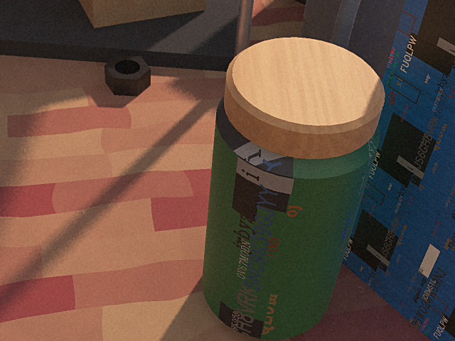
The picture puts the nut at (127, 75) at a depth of 420 mm.
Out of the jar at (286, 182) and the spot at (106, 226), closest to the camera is the jar at (286, 182).
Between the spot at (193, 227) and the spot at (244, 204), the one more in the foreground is the spot at (244, 204).
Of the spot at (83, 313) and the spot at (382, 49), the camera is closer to the spot at (83, 313).
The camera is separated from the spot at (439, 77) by 245 mm.
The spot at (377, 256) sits 314 mm from the camera.
